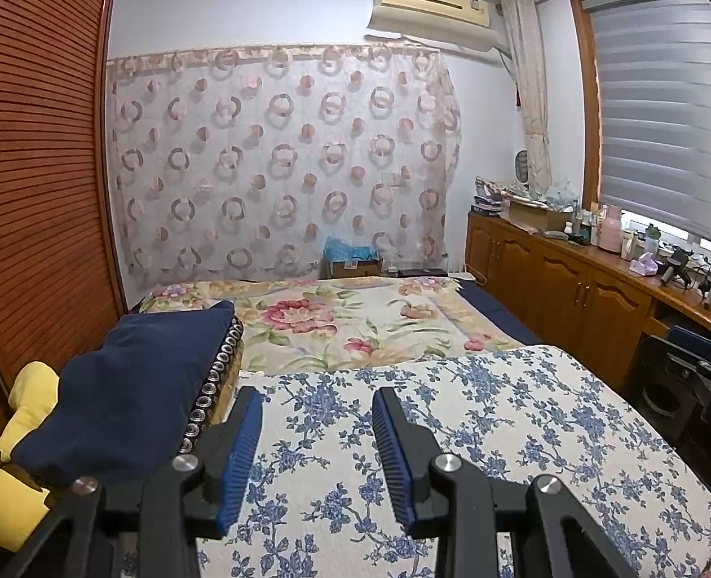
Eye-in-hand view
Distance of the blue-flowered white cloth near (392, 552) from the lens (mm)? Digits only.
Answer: 225
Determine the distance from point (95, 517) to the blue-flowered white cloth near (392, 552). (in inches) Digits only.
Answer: 10.3
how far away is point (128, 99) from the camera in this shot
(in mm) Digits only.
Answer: 1548
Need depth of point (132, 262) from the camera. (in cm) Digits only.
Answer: 190.9
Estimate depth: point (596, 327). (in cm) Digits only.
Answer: 129.3
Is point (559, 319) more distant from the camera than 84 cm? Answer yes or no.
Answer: Yes
